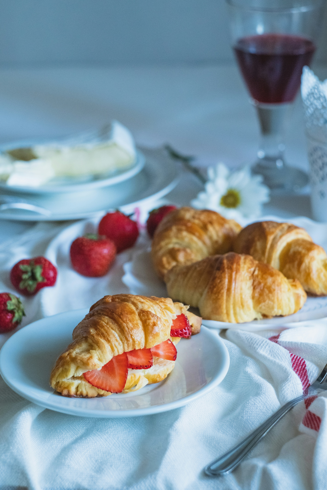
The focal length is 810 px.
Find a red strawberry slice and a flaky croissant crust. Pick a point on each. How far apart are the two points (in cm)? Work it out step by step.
Red strawberry slice: at (110, 375), depth ≈ 55.5 cm
Flaky croissant crust: at (234, 289), depth ≈ 66.0 cm
Offset in the image plane ≈ 10.8 cm
Depth offset = 66.0 - 55.5 = 10.5 cm
Total distance = sqrt(offset in the image plane^2 + depth offset^2) = sqrt(10.8^2 + 10.5^2) = 15.1 cm
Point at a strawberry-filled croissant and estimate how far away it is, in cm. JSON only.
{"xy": [122, 346], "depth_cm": 55.9}
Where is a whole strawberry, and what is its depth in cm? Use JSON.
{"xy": [33, 275], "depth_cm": 72.7}
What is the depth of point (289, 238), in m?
0.727
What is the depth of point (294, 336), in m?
0.643
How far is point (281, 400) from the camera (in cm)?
57.5
